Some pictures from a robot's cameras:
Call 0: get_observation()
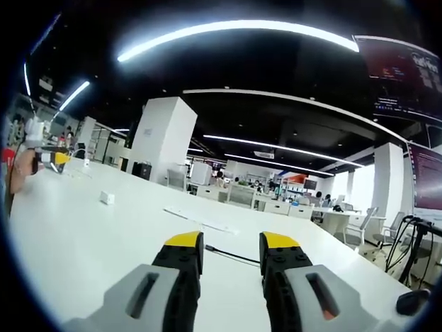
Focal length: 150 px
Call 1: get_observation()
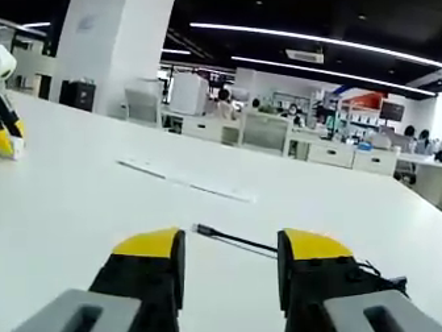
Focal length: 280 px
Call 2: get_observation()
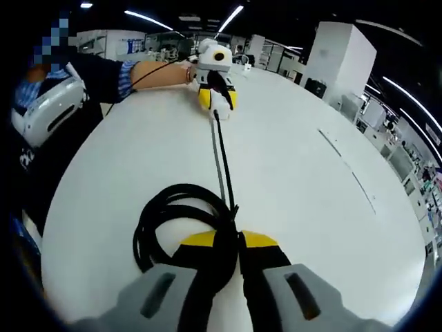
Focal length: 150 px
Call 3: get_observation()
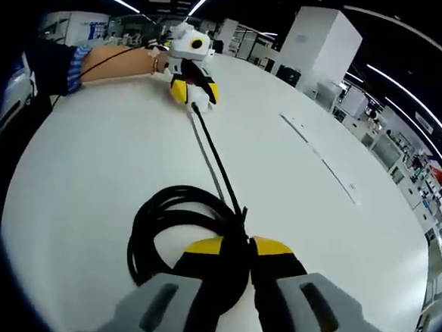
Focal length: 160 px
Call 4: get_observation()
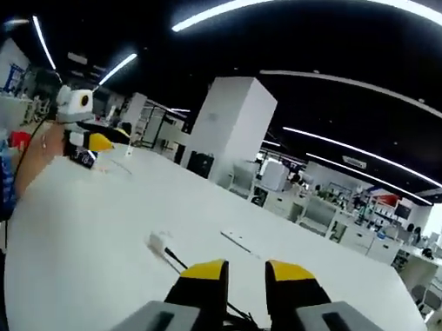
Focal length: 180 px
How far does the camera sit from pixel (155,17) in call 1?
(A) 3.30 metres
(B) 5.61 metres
(A) 3.30 metres
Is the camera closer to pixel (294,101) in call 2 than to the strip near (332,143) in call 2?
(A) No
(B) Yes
(A) No
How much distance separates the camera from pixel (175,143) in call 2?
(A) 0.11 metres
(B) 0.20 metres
(B) 0.20 metres
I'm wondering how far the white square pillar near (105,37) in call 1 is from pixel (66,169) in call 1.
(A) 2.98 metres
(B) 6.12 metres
(A) 2.98 metres
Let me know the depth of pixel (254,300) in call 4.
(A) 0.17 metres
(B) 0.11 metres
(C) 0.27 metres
(C) 0.27 metres
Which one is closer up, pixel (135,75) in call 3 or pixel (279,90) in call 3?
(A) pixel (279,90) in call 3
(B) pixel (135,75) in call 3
(B) pixel (135,75) in call 3
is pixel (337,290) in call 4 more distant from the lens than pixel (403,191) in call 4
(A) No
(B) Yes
(A) No
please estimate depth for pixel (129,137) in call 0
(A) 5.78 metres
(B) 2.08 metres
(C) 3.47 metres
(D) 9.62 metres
(C) 3.47 metres
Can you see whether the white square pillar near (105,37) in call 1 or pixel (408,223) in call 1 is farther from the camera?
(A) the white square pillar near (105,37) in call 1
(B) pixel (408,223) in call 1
(A) the white square pillar near (105,37) in call 1
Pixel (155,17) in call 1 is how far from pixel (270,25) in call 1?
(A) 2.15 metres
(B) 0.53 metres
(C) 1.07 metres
(A) 2.15 metres
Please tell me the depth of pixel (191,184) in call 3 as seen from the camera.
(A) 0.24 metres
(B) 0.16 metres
(B) 0.16 metres
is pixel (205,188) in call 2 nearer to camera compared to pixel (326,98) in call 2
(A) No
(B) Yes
(B) Yes
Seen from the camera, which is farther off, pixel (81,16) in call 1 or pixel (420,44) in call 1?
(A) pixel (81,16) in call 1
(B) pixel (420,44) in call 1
(B) pixel (420,44) in call 1
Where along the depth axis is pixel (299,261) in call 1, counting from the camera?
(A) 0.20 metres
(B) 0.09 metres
(B) 0.09 metres
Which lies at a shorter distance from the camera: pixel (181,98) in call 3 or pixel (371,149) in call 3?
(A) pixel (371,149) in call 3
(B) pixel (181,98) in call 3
(B) pixel (181,98) in call 3
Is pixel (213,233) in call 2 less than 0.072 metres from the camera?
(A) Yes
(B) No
(B) No
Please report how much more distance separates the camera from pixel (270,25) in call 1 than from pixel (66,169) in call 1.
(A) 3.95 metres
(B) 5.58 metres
(A) 3.95 metres
